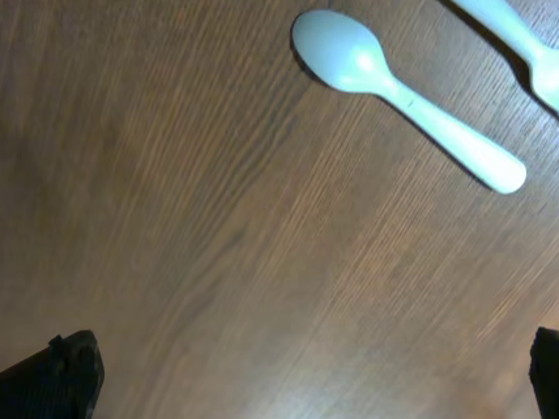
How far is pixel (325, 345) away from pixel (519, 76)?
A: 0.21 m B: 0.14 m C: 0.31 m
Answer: A
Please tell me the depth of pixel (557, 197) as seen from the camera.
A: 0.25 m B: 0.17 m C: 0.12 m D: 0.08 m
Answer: A
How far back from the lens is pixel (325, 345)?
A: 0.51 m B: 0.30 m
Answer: B
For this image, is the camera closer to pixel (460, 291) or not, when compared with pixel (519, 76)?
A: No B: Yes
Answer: A
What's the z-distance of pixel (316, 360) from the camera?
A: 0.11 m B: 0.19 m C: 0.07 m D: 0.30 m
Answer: D
